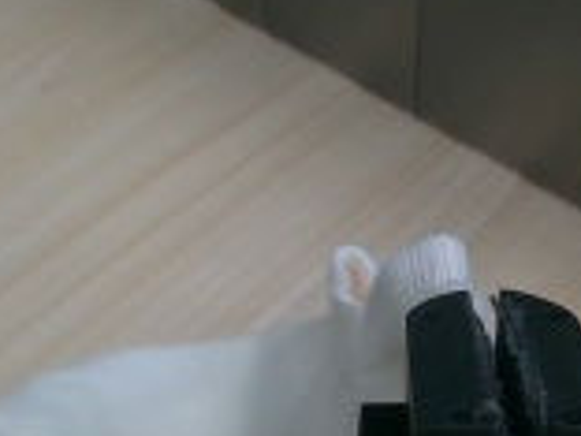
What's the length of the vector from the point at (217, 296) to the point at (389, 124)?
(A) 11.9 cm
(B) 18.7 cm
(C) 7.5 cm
C

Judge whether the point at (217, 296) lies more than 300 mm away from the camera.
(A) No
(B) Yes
A

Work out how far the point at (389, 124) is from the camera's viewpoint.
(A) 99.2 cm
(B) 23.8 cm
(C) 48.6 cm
B

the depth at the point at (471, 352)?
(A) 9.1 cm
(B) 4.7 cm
A

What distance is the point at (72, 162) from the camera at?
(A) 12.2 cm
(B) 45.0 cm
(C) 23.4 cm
C

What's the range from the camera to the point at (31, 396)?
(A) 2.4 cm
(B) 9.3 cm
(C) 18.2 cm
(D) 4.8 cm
C

